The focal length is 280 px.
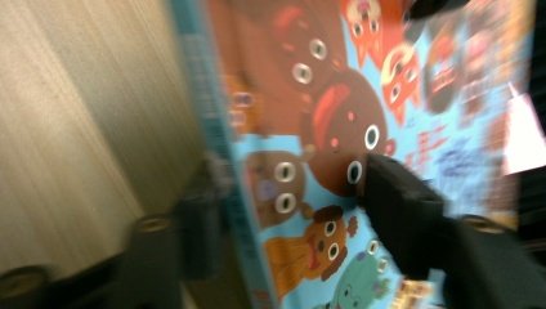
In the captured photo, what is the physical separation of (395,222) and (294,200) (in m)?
0.029

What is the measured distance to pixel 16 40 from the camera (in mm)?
99

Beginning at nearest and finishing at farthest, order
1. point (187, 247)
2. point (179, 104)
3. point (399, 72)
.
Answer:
point (187, 247) < point (399, 72) < point (179, 104)

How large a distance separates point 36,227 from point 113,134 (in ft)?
0.145

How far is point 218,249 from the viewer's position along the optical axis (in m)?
0.074

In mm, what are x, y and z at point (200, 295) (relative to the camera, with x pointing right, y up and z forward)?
(-28, -55, 107)

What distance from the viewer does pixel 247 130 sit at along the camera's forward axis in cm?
7.6

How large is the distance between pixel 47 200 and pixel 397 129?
0.450 feet

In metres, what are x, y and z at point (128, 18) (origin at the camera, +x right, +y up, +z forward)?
(-0.076, 0.071, 0.146)

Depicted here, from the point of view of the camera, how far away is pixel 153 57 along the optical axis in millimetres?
151

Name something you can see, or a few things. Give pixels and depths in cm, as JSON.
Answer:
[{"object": "book", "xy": [309, 83], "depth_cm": 8.7}]

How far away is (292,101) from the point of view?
0.275 feet

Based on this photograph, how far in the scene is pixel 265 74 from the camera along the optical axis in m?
0.078

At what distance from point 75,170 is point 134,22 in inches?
3.58

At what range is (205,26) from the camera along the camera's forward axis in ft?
0.227

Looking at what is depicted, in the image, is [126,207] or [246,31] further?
[126,207]

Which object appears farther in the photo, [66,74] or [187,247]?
[66,74]

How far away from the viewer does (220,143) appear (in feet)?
0.248
